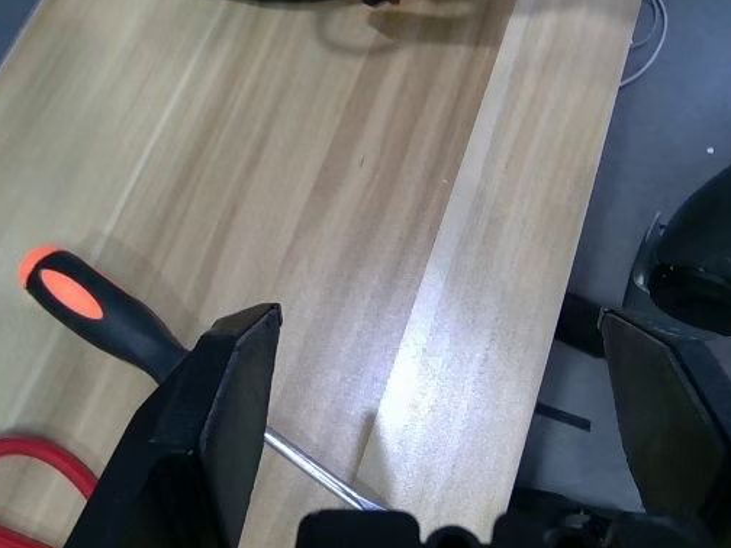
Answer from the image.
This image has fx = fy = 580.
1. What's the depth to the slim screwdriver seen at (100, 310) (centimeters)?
21.5cm
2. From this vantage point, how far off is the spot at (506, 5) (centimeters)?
25.3cm
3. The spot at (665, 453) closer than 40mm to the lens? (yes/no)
No
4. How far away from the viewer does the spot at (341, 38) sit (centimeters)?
26.0cm
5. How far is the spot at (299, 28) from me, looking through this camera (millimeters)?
266mm
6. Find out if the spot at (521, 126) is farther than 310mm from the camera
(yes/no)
No
